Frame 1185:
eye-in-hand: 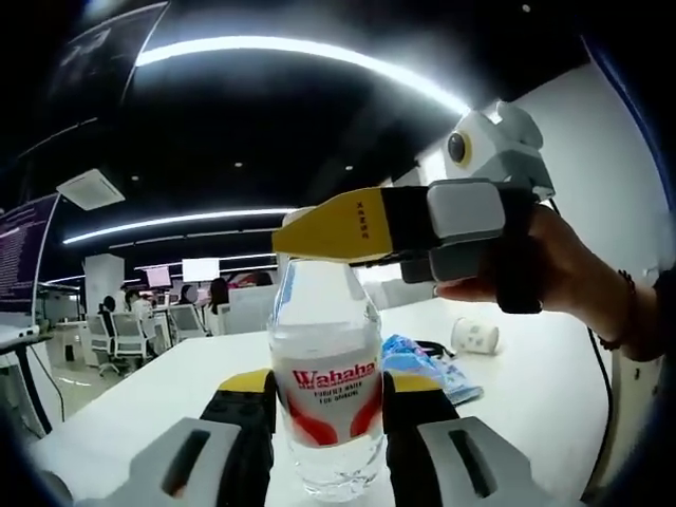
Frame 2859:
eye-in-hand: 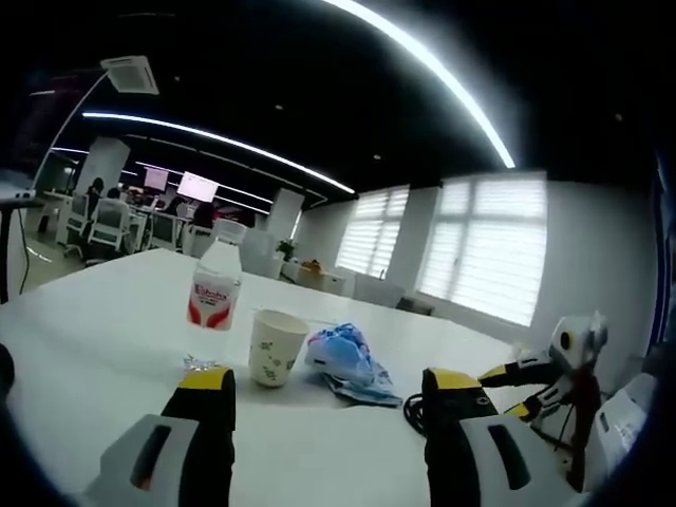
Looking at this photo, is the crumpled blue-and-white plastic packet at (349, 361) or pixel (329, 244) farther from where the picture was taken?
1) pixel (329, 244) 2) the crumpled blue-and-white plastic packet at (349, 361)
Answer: 1) pixel (329, 244)
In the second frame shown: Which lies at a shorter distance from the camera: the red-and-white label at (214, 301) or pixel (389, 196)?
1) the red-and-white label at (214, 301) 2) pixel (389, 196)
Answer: 1) the red-and-white label at (214, 301)
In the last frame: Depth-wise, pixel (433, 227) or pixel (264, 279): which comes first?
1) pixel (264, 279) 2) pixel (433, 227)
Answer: 1) pixel (264, 279)
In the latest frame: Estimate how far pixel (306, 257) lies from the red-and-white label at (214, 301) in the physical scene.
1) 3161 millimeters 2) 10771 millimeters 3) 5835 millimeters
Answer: 3) 5835 millimeters
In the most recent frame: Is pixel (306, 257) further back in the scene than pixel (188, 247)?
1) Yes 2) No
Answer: 1) Yes
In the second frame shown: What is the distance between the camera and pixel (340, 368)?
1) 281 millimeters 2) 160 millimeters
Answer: 1) 281 millimeters
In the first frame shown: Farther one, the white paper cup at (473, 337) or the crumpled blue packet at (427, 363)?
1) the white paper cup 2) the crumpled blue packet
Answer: 1) the white paper cup
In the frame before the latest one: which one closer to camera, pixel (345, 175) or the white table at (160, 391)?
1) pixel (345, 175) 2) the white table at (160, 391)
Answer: 2) the white table at (160, 391)
